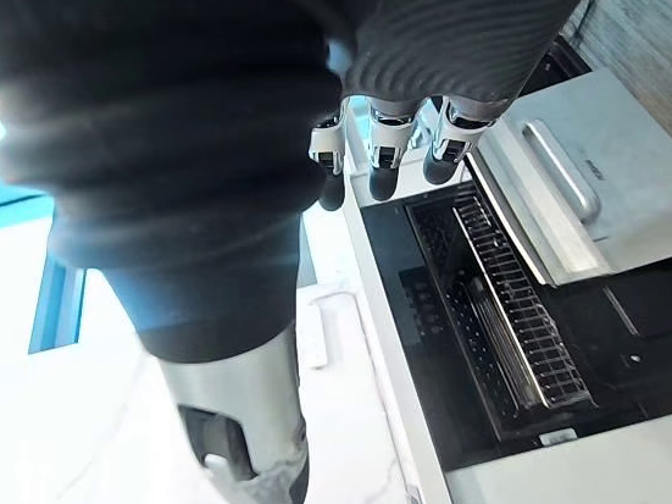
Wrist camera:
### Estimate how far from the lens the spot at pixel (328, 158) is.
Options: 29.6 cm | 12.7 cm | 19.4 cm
19.4 cm

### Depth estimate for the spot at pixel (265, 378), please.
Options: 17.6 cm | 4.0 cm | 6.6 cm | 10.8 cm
6.6 cm

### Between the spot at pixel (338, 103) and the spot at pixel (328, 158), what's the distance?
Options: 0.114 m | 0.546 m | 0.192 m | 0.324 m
0.114 m

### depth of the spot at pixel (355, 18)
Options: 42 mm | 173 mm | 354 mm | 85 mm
85 mm

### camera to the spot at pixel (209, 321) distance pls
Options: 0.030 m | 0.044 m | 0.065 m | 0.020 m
0.065 m

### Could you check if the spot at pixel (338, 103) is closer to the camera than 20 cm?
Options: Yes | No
Yes

